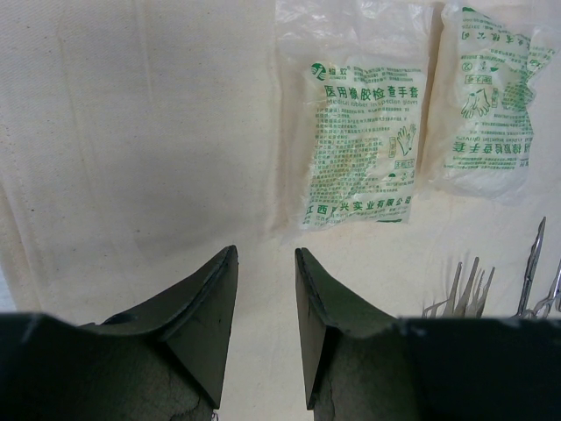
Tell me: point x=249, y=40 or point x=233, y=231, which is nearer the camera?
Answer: Point x=249, y=40
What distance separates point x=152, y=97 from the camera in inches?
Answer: Approx. 5.8 inches
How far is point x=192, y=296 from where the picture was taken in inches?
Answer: Approx. 3.5 inches
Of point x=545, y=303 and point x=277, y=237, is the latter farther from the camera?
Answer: No
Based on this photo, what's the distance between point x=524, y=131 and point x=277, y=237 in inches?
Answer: Approx. 6.5 inches
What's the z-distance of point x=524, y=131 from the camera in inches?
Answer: Approx. 8.3 inches
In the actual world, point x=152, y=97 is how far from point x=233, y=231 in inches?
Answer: Approx. 3.0 inches
